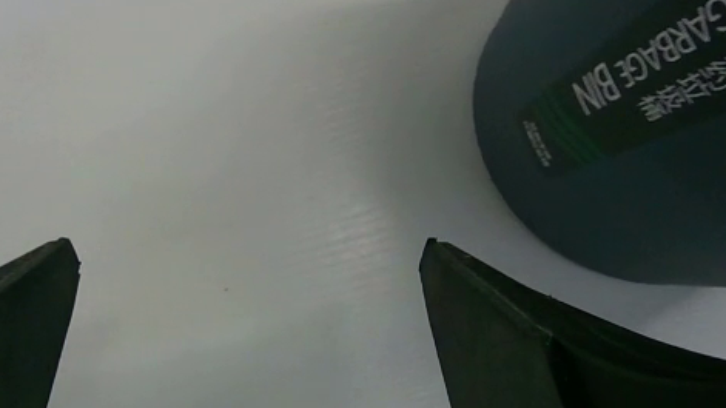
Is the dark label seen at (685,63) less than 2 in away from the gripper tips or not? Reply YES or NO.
NO
